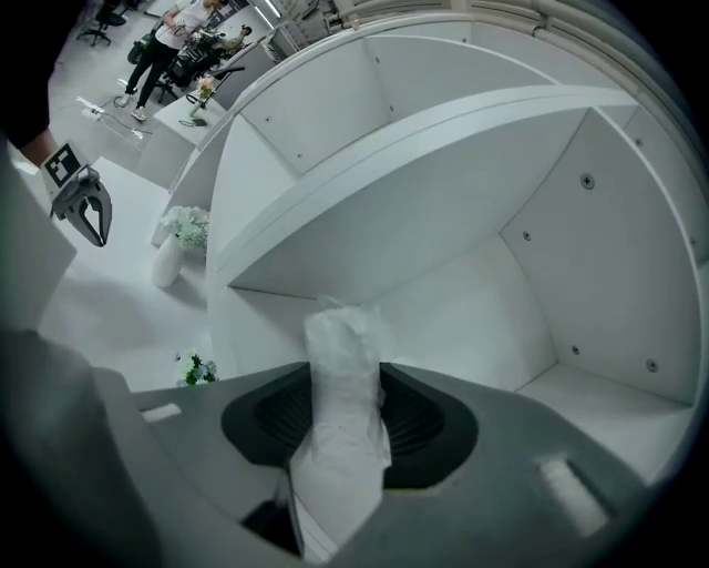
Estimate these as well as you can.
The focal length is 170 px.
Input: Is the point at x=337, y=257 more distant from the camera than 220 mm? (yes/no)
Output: No
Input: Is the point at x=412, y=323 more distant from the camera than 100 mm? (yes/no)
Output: Yes
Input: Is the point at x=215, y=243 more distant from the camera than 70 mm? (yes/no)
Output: Yes
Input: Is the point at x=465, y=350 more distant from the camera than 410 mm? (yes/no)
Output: No
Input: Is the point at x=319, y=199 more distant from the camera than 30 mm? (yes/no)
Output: Yes
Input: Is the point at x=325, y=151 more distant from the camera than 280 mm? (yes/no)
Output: Yes
